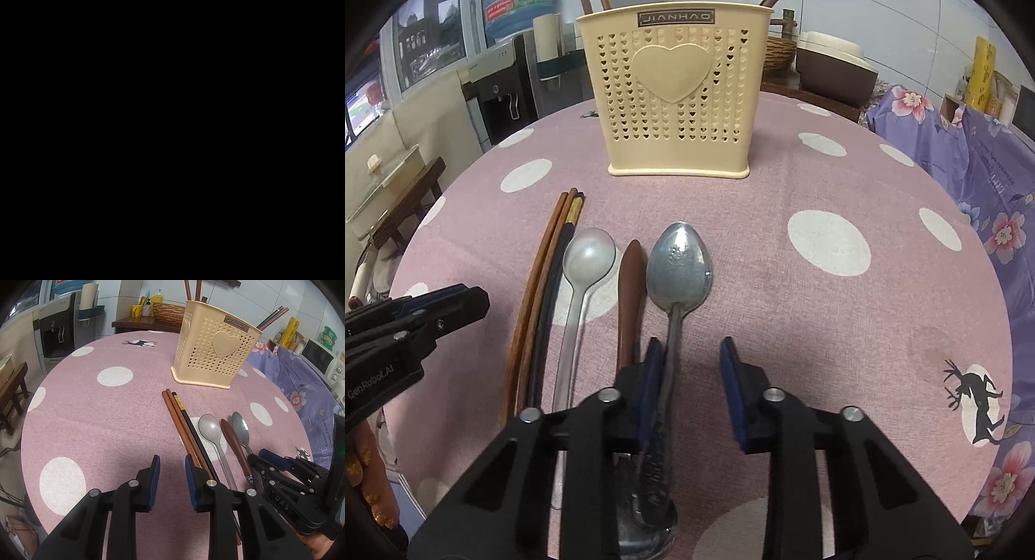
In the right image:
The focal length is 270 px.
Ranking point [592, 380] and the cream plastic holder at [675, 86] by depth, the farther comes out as the cream plastic holder at [675, 86].
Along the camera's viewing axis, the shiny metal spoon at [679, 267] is 143 mm out.
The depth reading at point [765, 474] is 93 mm.
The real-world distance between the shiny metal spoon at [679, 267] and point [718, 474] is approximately 107 mm.
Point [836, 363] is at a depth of 124 mm.
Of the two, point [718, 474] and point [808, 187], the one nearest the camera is point [718, 474].
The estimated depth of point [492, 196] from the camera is 232 mm.
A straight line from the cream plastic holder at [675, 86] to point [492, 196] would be 234 mm long.
